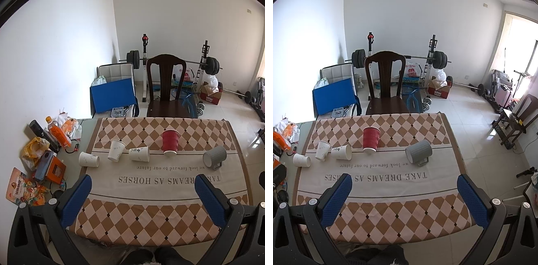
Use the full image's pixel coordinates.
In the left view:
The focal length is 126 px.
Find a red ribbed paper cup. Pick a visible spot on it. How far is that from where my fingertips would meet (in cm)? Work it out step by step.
Where the fingertips would meet: pixel (142, 170), depth ≈ 13.1 cm
Red ribbed paper cup: pixel (170, 142), depth ≈ 57.5 cm
Ahead = object depth - fingertip depth = 57.5 - 13.1 = 44.4 cm
Right of the fingertips ≈ 13.2 cm
Down from the fingertips ≈ -1.6 cm
Total distance = sqrt(ahead^2 + right^2 + down^2) = sqrt(44.4^2 + 13.2^2 + (-1.6)^2) = 46.3 cm
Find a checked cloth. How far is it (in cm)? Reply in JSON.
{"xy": [161, 195], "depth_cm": 49.0}
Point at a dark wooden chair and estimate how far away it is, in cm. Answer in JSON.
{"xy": [166, 91], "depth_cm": 132.0}
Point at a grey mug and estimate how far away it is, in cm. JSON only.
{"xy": [215, 156], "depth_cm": 50.0}
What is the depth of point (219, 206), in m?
0.068
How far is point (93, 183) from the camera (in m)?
0.533
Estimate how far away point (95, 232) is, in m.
0.389
